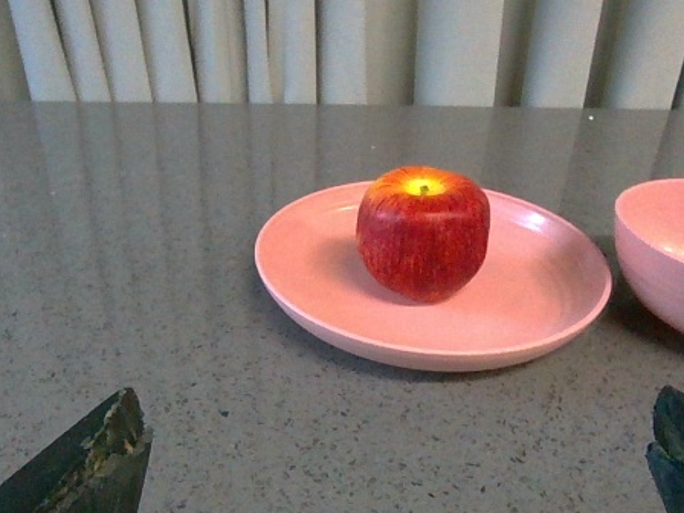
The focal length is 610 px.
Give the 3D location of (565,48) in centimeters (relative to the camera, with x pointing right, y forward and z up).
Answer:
(25.4, 69.6, 23.6)

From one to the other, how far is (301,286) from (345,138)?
12.05 inches

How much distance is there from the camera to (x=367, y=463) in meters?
0.239

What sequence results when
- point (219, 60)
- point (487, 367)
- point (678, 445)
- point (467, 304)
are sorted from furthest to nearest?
1. point (219, 60)
2. point (467, 304)
3. point (487, 367)
4. point (678, 445)

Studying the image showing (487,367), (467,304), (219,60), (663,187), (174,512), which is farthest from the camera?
(219,60)

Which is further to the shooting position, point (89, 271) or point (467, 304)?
point (89, 271)

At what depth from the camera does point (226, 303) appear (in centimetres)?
34.0

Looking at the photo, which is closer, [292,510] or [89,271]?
[292,510]

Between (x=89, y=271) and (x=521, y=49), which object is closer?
(x=89, y=271)

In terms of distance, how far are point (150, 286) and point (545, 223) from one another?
245mm

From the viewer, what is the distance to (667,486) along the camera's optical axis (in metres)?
0.093

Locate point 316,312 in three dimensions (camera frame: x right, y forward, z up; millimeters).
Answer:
(-13, 323, -30)

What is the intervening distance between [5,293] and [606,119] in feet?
2.064

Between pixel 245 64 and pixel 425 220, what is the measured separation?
1.597 ft

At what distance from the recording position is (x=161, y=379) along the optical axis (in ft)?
0.922

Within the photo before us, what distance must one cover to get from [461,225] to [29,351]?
223mm

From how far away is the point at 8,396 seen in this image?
0.268 meters

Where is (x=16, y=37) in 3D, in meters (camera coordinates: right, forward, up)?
(-0.375, 0.695, 0.252)

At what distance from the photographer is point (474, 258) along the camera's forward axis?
31.6 cm

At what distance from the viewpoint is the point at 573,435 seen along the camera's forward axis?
0.840ft

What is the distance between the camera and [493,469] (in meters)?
0.238

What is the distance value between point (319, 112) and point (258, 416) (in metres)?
0.492

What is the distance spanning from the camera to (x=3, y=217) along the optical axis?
434mm
